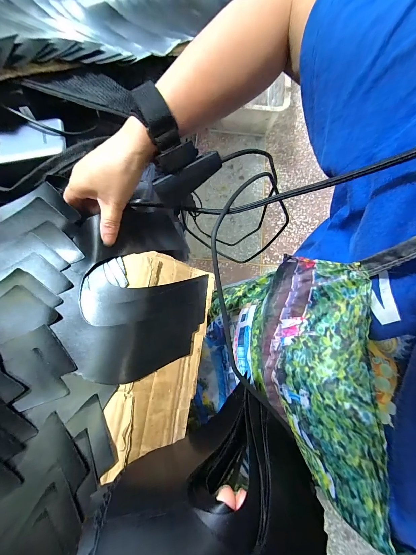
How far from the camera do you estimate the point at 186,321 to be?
0.995 ft

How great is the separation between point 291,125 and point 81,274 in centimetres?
137.7

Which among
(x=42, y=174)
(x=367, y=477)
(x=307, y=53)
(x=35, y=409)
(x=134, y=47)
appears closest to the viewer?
(x=367, y=477)

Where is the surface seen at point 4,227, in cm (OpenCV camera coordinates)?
(-22.4, -5.5, 27.4)

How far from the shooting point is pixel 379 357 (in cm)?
18.3

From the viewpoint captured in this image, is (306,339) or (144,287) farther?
(144,287)

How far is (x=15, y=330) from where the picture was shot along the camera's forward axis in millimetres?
249

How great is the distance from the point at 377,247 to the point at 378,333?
6.2 cm

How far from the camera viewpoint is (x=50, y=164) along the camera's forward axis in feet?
0.909

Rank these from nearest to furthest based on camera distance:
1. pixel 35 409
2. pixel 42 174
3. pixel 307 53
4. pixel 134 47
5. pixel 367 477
1. pixel 367 477
2. pixel 307 53
3. pixel 35 409
4. pixel 42 174
5. pixel 134 47

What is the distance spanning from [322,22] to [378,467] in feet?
0.984

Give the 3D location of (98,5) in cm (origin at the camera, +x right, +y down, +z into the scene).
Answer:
(-15.6, -38.7, 35.4)

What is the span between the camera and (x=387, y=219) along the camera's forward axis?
0.162 meters

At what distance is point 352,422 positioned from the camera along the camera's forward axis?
160mm

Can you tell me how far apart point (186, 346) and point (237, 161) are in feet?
3.698

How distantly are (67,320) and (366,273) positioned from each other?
0.891 feet

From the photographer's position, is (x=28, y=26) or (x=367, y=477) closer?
(x=367, y=477)

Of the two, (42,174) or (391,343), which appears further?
(42,174)

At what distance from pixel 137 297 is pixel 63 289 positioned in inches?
3.06

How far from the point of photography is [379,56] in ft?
0.540

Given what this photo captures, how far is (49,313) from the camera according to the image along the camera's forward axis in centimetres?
25.7

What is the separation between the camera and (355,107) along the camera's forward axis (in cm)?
18.6

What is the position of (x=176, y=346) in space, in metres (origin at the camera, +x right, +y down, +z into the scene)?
(-0.037, 0.081, 0.290)
